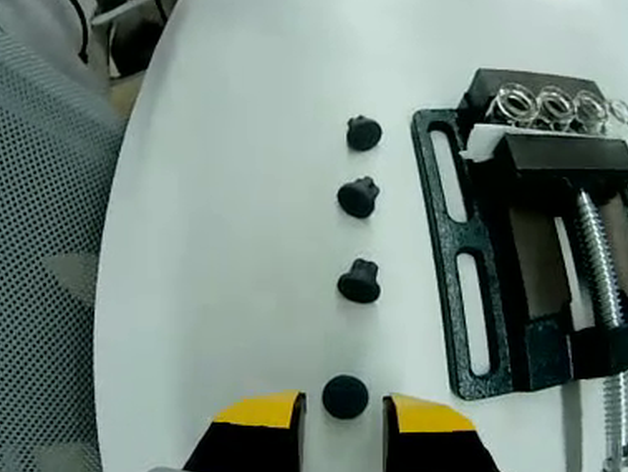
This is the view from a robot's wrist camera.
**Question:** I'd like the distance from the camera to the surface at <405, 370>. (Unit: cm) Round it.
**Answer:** Around 14 centimeters.

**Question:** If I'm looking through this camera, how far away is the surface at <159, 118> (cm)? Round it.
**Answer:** I'd estimate 21 centimeters.

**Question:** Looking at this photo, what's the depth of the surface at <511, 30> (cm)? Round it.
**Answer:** Depth: 21 centimeters.

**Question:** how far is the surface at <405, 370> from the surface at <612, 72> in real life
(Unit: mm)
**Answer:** Roughly 290 millimeters in a straight line.

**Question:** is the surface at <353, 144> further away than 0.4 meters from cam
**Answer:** No

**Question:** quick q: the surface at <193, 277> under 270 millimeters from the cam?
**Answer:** Yes

